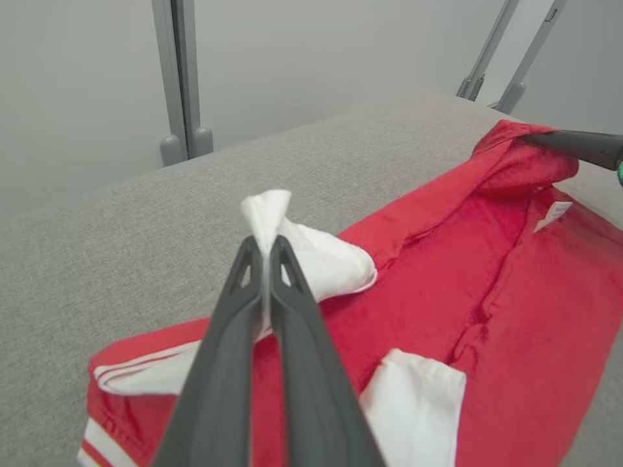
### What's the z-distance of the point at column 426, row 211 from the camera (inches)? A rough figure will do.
11

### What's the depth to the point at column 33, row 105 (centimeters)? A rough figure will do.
40

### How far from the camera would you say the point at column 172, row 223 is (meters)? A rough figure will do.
0.26

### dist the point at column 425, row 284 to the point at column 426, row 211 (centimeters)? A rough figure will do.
7

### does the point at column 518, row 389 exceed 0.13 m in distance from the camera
Yes

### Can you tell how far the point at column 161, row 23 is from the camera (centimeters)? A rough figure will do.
45

